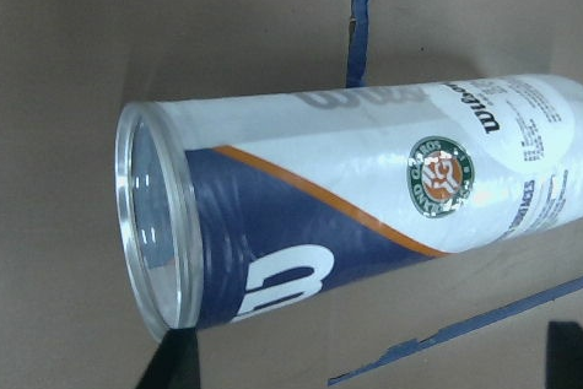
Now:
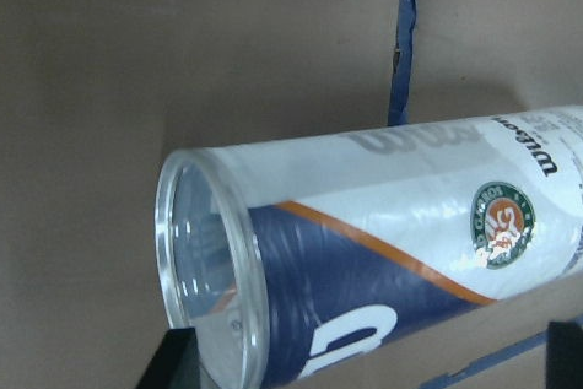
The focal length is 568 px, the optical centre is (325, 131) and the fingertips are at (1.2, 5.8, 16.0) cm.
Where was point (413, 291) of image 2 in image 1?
[349, 234]
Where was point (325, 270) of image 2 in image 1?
[259, 209]
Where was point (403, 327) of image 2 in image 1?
[343, 270]
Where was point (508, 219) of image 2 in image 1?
[446, 171]
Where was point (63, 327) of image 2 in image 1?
[28, 274]
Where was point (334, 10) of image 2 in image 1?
out of view
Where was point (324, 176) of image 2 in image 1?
[263, 125]
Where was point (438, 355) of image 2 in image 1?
[406, 319]
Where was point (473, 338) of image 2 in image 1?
[442, 304]
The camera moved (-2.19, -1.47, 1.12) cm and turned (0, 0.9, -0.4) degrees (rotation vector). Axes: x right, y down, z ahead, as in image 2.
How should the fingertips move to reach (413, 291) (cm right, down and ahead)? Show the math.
Same point in image 1: (349, 234)
Lens distortion: small
Without the rotation = (349, 234) rotated by (0, -0.9, 0.4) degrees = (339, 234)
Parallax in x = 339 - 413 = -74 px
Pixels from centre = 339 - 325 = 14 px
Depth = (focal length * move right - pixels from centre * move ahead) / parallax = (568 * (-2.19) - 14 * 1.12) / (-74) = (-1243.92 - 15.68) / (-74) = -1259.6 / (-74) = 17.0 cm
Right of the camera = (x - centre x) * depth / focal length = (413 - 325) * 17.0 / 568 = 2.6 cm
Down from the camera = (y - centre y) * depth / focal length = (291 - 131) * 17.0 / 568 = 4.8 cm
Offset = (right, down, depth) - fingertips = (2.6, 4.8, 17.0) - (1.2, 5.8, 16.0) = (1.4, -1.0, 1.0) cm
If I closed now, would that point be between the fingertips? maybe
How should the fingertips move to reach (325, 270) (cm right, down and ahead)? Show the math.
Same point in image 1: (259, 209)
Lens distortion: small
Without the rotation = (259, 209) rotated by (0, -0.9, 0.4) degrees = (249, 209)
Parallax in x = 249 - 325 = -76 px
Pixels from centre = 249 - 325 = -76 px
Depth = (focal length * move right - pixels from centre * move ahead) / parallax = (568 * (-2.19) - (-76) * 1.12) / (-76) = (-1243.92 - (-85.12)) / (-76) = -1158.8 / (-76) = 15.2 cm
Right of the camera = (x - centre x) * depth / focal length = (325 - 325) * 15.2 / 568 = 0.0 cm
Down from the camera = (y - centre y) * depth / focal length = (270 - 131) * 15.2 / 568 = 3.7 cm
Offset = (right, down, depth) - fingertips = (0.0, 3.7, 15.2) - (1.2, 5.8, 16.0) = (-1.2, -2.1, -0.8) cm
If I closed now, would that point be between the fingertips? no
